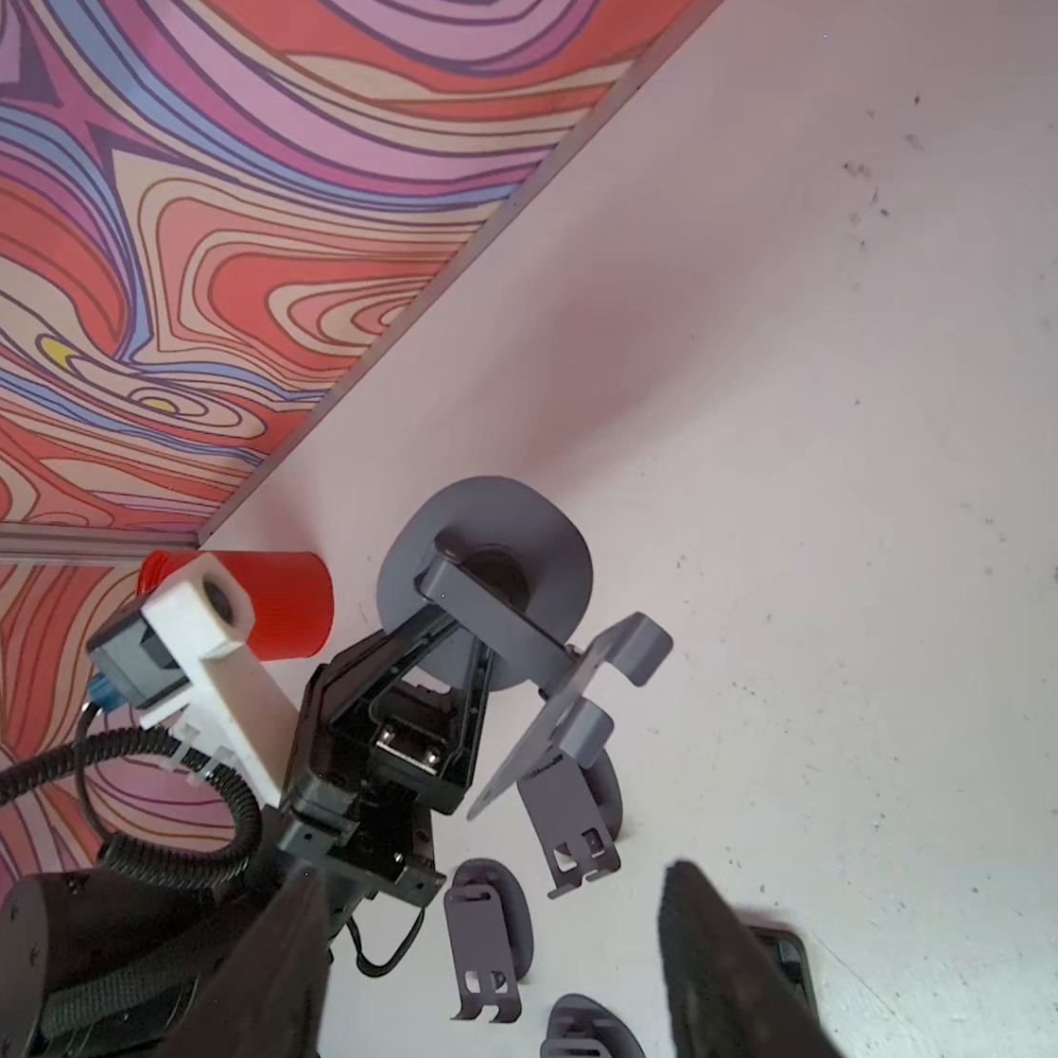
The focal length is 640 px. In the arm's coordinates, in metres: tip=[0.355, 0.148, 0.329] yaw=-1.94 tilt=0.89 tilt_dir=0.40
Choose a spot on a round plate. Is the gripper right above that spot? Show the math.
Round plate: pixel (490, 512)
Going straight down, the gripper lands at: (896, 708)
Error right in the picture ~ -0.101 m
Error up in the picture ~ 0.080 m
Picture right, in the arm's axes = (cos(yaw), sin(yaw)) = (cos(-1.94), sin(-1.94)) = (-0.361, -0.933)
Picture up, in the arm's axes = (-sin(yaw), cos(yaw)) = (0.933, -0.361)
Move = error right * picture right + error up * picture up = -0.101 * (-0.361, -0.933) + 0.080 * (0.933, -0.361) = (0.111, 0.065) m
Goal = tip + move = (0.355, 0.148) + (0.111, 0.065) = (0.466, 0.213) m
Distance to move = sqrt(0.111**2 + 0.065**2) = 0.129 m
Lined up (within 0.02 m)? 0.129 >= 0.02, so no
